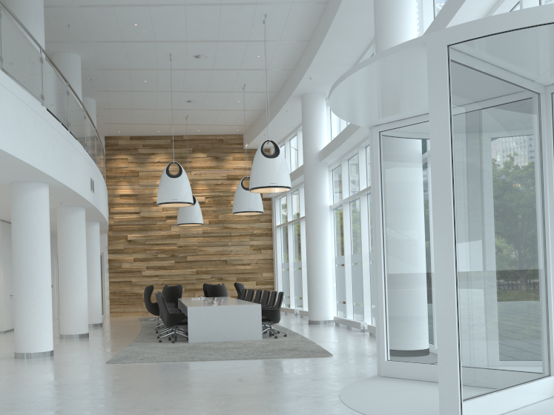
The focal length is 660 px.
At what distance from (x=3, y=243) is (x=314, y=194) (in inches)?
338

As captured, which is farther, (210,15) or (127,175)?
(127,175)

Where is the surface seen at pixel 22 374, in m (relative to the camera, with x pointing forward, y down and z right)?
(9.04, 2.38, -3.64)

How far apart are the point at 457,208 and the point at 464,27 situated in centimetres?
139

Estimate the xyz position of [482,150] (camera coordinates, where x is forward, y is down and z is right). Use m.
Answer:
(5.16, -0.42, 1.55)

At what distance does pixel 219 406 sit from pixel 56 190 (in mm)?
7516

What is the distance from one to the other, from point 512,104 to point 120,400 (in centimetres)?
479

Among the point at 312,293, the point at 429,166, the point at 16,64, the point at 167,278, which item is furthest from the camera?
the point at 167,278

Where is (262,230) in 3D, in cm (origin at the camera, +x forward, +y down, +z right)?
(2481, 89, -56)

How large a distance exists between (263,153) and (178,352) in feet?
14.8

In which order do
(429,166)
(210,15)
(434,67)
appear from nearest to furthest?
1. (434,67)
2. (429,166)
3. (210,15)

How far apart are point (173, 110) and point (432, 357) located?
15.3 m

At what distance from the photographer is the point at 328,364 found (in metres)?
9.32

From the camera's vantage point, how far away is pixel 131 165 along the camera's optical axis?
24.3 meters

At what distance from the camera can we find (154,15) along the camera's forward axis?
13.7 m

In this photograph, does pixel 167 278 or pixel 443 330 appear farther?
pixel 167 278

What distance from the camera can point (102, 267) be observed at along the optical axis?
23.9 meters

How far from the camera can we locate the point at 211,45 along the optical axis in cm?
1560

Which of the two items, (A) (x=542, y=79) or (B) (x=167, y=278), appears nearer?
(A) (x=542, y=79)

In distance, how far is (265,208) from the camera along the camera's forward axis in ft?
81.7

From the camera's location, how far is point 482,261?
16.7 feet

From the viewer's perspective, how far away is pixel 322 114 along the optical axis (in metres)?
17.9

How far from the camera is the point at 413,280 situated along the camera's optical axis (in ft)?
26.0
